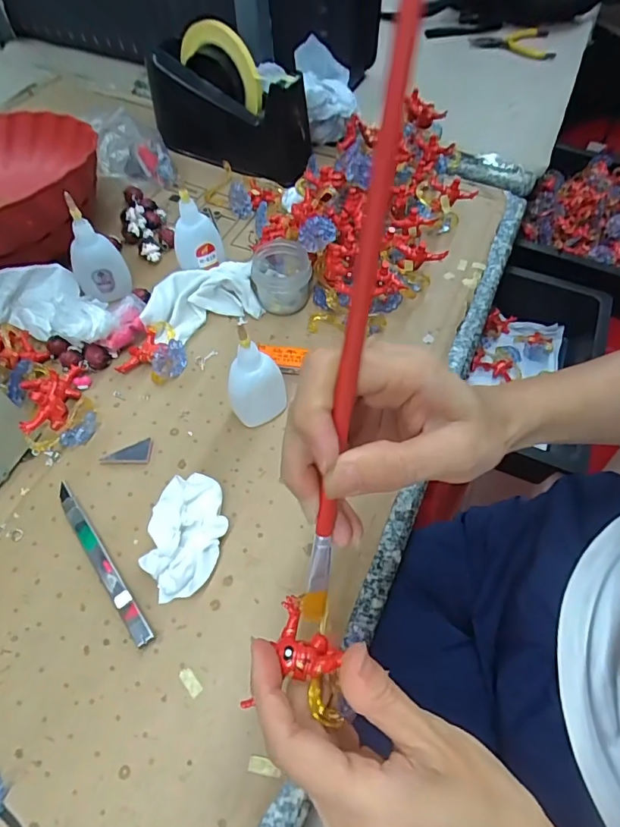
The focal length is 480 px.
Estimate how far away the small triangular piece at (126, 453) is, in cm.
38.0
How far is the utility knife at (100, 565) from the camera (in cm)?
33.6
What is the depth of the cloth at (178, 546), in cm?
33.2
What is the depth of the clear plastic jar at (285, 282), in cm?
44.9
